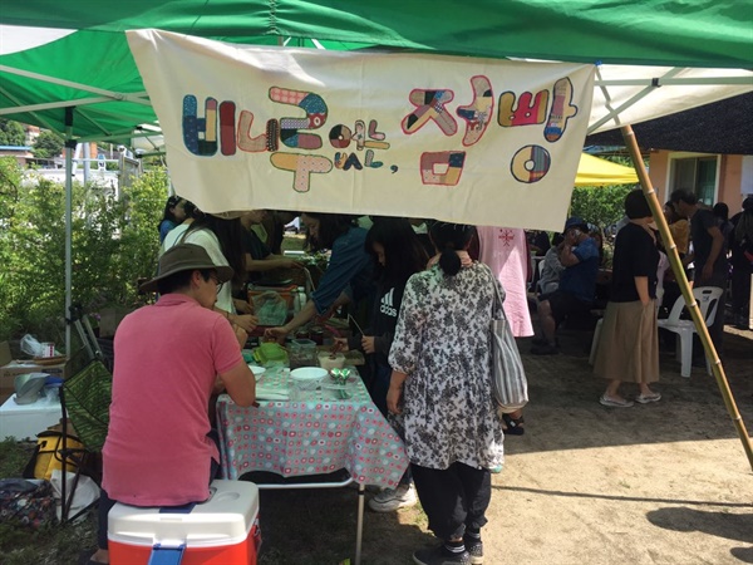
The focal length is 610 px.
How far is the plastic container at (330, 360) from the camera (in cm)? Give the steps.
Edges: (318, 360), (345, 360)
Physical size ~ 14.4 cm
Size in the image = 345 - 318 = 27 px
Distance from the camera = focal length * physical size / size in the image = 610 * 14.4 / 27 = 325.3 cm
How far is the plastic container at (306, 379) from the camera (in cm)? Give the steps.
Edges: (289, 376), (328, 376)
Physical size ~ 19.0 cm
Size in the image = 328 - 289 = 39 px
Distance from the camera = focal length * physical size / size in the image = 610 * 19.0 / 39 = 297.2 cm
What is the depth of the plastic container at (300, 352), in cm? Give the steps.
Edges: (287, 353), (317, 353)
Physical size ~ 17.2 cm
Size in the image = 317 - 287 = 30 px
Distance from the camera = focal length * physical size / size in the image = 610 * 17.2 / 30 = 349.7 cm
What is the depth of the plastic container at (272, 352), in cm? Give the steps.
Edges: (253, 353), (287, 353)
Physical size ~ 18.7 cm
Size in the image = 287 - 253 = 34 px
Distance from the camera = focal length * physical size / size in the image = 610 * 18.7 / 34 = 335.5 cm
